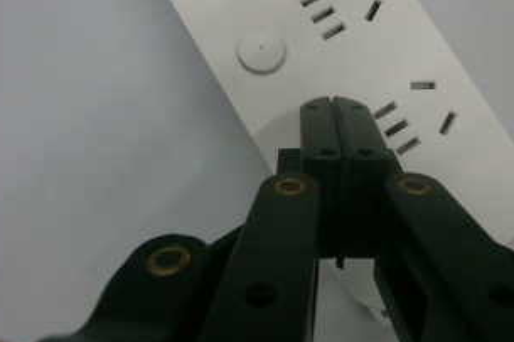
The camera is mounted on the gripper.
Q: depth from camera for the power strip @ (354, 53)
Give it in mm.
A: ~114 millimetres.
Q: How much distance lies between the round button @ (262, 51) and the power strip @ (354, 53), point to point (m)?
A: ~0.029 metres.
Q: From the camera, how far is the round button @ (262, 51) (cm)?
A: ~11.2 centimetres.
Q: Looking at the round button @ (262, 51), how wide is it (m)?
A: ~0.014 metres.
